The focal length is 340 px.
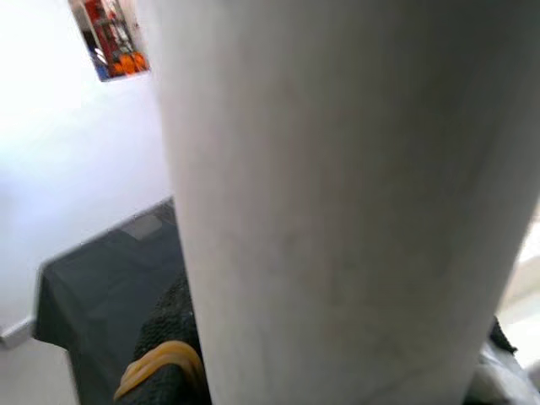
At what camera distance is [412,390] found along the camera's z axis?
62 millimetres

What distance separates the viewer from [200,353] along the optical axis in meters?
0.07

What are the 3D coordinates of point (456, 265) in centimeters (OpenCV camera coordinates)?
(2.9, 1.1, 5.3)

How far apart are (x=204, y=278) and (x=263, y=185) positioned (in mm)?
24

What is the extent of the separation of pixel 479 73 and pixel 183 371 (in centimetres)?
6.9

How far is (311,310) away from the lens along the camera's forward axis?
5.6 centimetres

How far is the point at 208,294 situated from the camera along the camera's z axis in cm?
6.4

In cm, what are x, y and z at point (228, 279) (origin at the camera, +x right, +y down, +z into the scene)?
(-0.8, 1.4, 6.0)

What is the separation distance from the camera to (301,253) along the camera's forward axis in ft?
0.17

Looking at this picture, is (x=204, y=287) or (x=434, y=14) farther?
(x=204, y=287)

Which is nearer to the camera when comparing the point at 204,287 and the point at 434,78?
the point at 434,78

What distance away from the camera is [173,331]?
6.9cm

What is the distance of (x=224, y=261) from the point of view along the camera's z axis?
0.193 ft

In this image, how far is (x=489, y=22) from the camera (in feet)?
0.14

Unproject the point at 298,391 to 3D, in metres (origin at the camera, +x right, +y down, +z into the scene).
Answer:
(0.005, 0.037, 0.064)

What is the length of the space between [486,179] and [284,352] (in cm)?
4.4

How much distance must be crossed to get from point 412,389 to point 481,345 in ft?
0.05

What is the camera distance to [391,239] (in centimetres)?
5.0

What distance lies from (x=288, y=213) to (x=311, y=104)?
0.053 feet

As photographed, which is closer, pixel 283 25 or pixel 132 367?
pixel 283 25

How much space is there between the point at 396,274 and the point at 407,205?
0.01 metres
